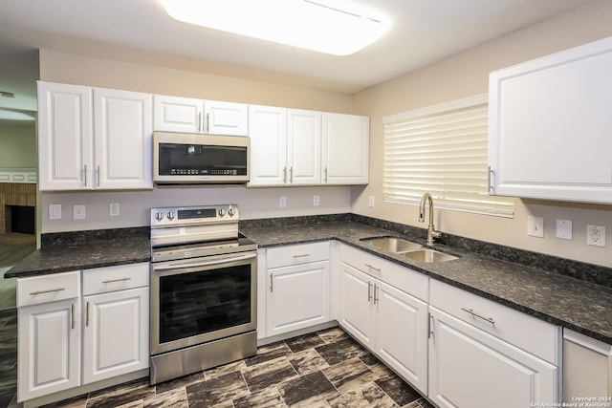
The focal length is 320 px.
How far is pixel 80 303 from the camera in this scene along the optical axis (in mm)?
1963

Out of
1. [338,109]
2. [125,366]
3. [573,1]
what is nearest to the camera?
[573,1]

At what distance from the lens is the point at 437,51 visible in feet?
7.58

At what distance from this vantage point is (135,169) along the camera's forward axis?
2334mm

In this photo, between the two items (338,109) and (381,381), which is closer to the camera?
(381,381)

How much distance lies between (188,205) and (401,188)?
1908mm

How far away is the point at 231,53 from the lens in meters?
2.35

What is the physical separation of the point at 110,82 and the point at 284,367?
255 centimetres

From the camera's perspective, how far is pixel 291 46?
2.20m

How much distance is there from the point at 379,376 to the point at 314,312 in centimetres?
74

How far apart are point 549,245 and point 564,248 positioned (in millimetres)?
78

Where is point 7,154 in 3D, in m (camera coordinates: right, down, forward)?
(-6.09, -1.01, 6.54)

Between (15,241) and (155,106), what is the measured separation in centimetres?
640

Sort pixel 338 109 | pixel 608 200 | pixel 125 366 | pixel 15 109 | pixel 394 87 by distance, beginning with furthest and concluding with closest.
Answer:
pixel 15 109 → pixel 338 109 → pixel 394 87 → pixel 125 366 → pixel 608 200

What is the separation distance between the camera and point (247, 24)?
1.87 meters

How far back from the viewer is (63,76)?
7.77ft

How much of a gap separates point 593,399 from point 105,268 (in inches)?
98.3

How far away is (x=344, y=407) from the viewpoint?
1956 mm

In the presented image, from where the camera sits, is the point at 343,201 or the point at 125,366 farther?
the point at 343,201

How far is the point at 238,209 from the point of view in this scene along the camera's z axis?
9.81ft

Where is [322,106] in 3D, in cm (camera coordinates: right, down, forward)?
(18, -104, 342)

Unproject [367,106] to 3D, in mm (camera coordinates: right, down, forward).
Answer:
(641, -1014, 3336)

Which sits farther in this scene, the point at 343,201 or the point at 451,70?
the point at 343,201
